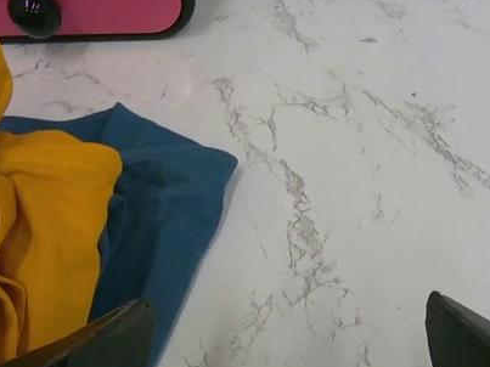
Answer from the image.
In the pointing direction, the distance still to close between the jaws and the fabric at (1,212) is 32 millimeters.
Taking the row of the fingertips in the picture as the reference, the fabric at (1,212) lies above it.
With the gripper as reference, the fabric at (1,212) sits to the left.
